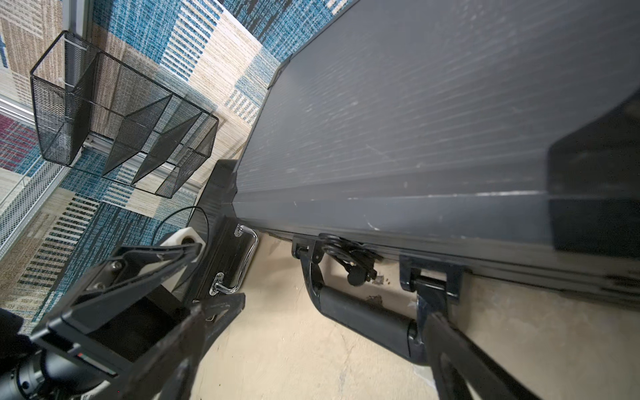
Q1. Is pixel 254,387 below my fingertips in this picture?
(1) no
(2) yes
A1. 2

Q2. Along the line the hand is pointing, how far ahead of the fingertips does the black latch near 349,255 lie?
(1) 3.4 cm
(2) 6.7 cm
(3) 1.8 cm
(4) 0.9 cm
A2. 2

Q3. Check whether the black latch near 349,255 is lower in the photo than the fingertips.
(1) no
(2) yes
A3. 1

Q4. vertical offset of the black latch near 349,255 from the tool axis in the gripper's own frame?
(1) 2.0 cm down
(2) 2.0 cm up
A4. 1

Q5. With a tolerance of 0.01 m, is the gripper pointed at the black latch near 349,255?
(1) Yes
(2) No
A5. 2

